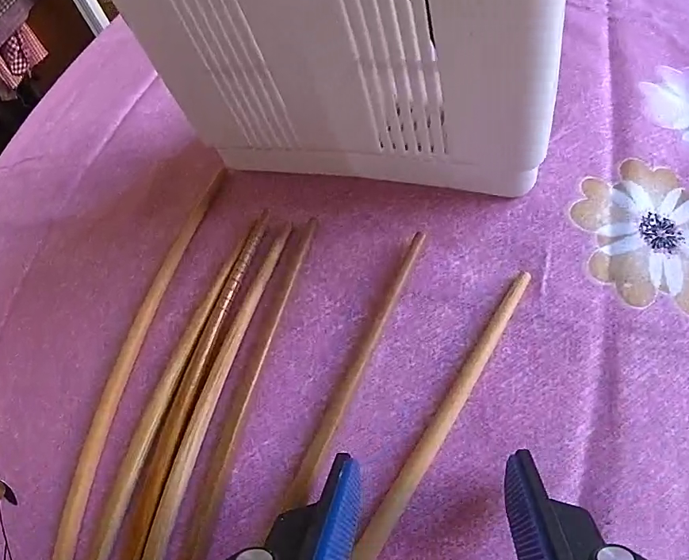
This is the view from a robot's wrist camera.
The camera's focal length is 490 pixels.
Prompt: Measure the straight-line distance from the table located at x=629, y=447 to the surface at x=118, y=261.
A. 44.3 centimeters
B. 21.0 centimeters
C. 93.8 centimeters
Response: B. 21.0 centimeters

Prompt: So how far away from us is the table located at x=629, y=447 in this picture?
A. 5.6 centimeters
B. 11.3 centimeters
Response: B. 11.3 centimeters

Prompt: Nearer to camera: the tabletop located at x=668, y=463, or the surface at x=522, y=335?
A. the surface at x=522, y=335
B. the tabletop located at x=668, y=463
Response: B. the tabletop located at x=668, y=463

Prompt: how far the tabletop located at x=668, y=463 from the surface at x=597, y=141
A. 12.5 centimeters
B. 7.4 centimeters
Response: A. 12.5 centimeters

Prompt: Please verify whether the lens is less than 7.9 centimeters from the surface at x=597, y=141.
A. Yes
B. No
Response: B. No

